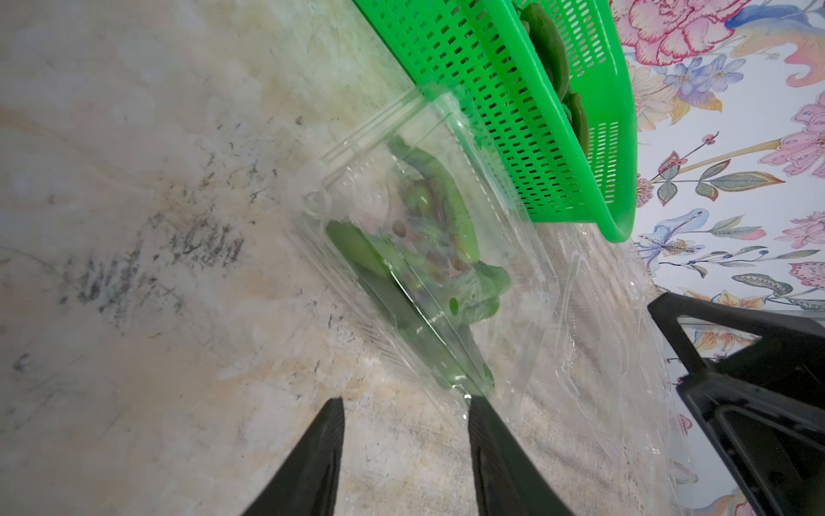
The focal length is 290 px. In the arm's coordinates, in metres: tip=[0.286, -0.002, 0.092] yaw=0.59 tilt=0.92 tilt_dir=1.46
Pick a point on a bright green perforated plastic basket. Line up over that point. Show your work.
Bright green perforated plastic basket: at (462, 44)
Going straight down, the gripper lands at: (308, 373)
Error right in the picture ≈ 0.068 m
Error up in the picture ≈ 0.193 m
Picture right, in the arm's axes = (cos(yaw), sin(yaw)) = (cos(0.59), sin(0.59)) = (0.831, 0.556)
Picture up, in the arm's axes = (-sin(yaw), cos(yaw)) = (-0.556, 0.831)
Move = error right × picture right + error up × picture up = 0.068 × (0.831, 0.556) + 0.193 × (-0.556, 0.831) = (-0.051, 0.198) m
Goal = tip + move = (0.286, -0.002) + (-0.051, 0.198) = (0.235, 0.196) m
Length of the move = √((-0.051)² + 0.198²) = 0.204 m
Lined up already (within 0.02 m)? 0.204 ≥ 0.02, so no
